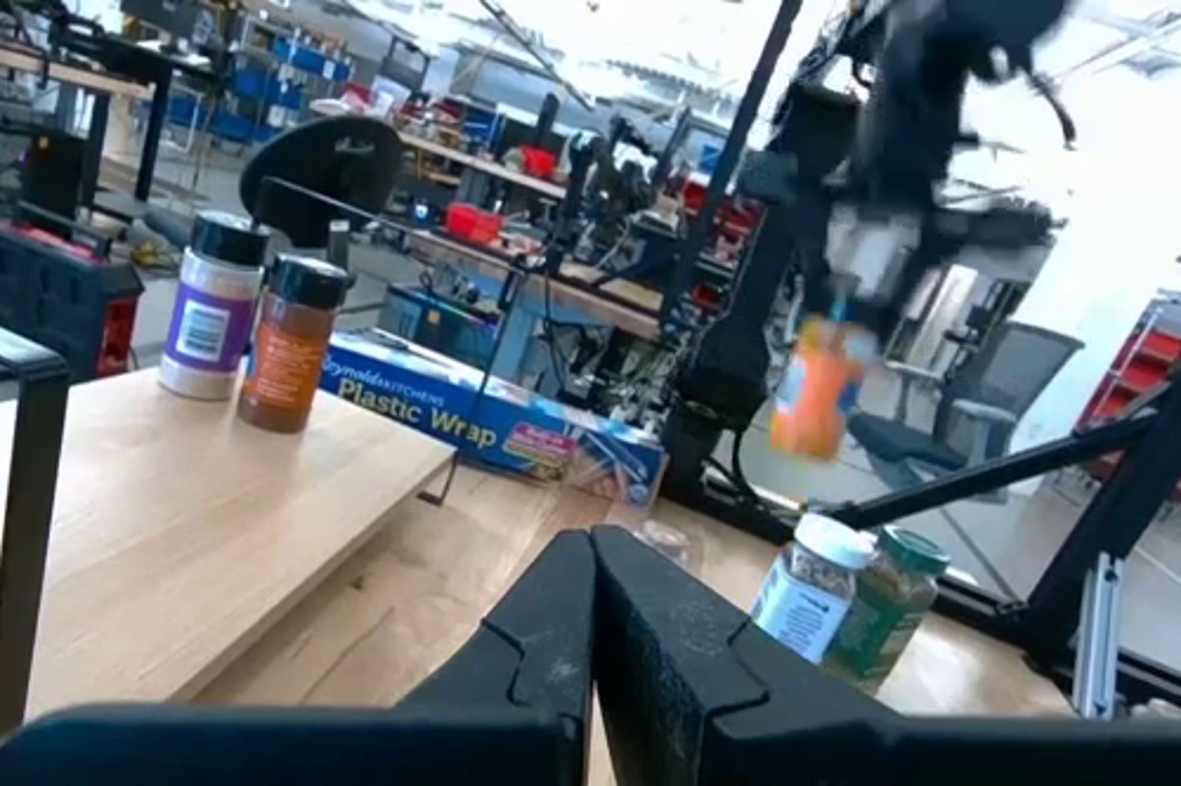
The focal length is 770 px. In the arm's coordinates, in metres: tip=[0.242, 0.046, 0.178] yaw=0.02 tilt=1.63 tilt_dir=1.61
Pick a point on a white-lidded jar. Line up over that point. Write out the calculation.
White-lidded jar: pixel (218, 263)
Where the gripper would land: below the image
Offset right in the image: about -0.183 m
Offset up in the image: about 0.367 m
Image right, in the arm's axes = (cos(yaw), sin(yaw)) = (cos(0.02), sin(0.02)) = (1.000, 0.020)
Image up, in the arm's axes = (-sin(yaw), cos(yaw)) = (-0.020, 1.000)
Move = offset right * image right + offset up * image up = -0.183 * (1.000, 0.020) + 0.367 * (-0.020, 1.000) = (-0.190, 0.363) m
Goal = tip + move = (0.242, 0.046) + (-0.190, 0.363) = (0.052, 0.409) m
Length of the move = sqrt((-0.190)^2 + 0.363^2) = 0.410 m
Lined up before the move (within 0.02 m)? 0.410 >= 0.02, so no
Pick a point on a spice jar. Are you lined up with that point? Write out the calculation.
Spice jar: pixel (303, 293)
Where the gripper would land: below the image
Offset right in the image: about -0.128 m
Offset up in the image: about 0.360 m
Image right, in the arm's axes = (cos(yaw), sin(yaw)) = (cos(0.02), sin(0.02)) = (1.000, 0.020)
Image up, in the arm's axes = (-sin(yaw), cos(yaw)) = (-0.020, 1.000)
Move = offset right * image right + offset up * image up = -0.128 * (1.000, 0.020) + 0.360 * (-0.020, 1.000) = (-0.135, 0.357) m
Goal = tip + move = (0.242, 0.046) + (-0.135, 0.357) = (0.107, 0.403) m
Length of the move = sqrt((-0.135)^2 + 0.357^2) = 0.382 m
Lined up (within 0.02 m)? 0.382 >= 0.02, so no
